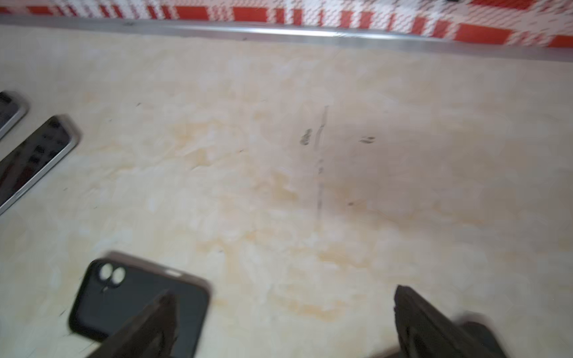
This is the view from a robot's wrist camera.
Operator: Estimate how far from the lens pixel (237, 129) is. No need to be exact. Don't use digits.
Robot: Thirty centimetres.
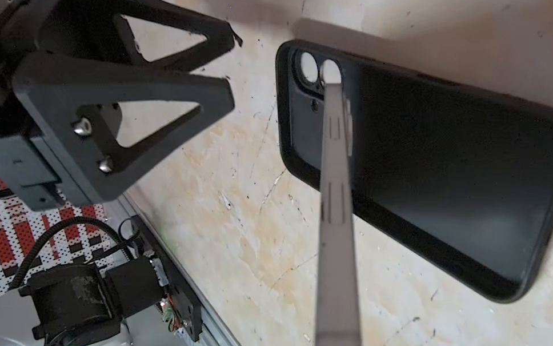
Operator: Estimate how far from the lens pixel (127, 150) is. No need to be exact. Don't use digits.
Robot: Twenty centimetres.
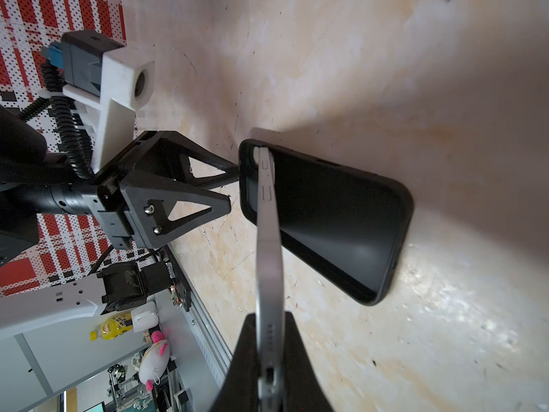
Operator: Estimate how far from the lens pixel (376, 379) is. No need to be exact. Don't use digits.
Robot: Sixteen centimetres.
